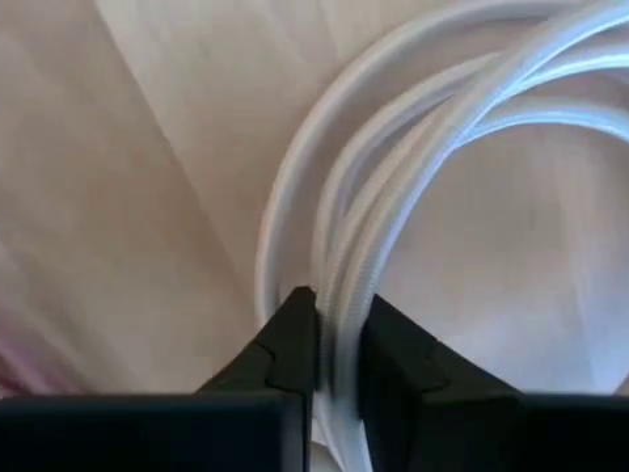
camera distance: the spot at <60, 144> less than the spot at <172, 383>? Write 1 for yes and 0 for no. 1
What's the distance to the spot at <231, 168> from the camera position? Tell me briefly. Somewhere near 11.2 centimeters.
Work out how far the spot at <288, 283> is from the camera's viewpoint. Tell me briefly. Close to 12.2 centimeters.
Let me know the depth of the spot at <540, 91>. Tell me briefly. Maybe 11.8 centimeters.
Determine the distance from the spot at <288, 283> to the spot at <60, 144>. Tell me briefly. Best guess: 6.8 centimeters.
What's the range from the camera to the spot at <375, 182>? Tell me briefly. Estimated at 11.2 centimeters.
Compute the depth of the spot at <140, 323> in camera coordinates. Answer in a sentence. It's roughly 12.0 centimeters from the lens.
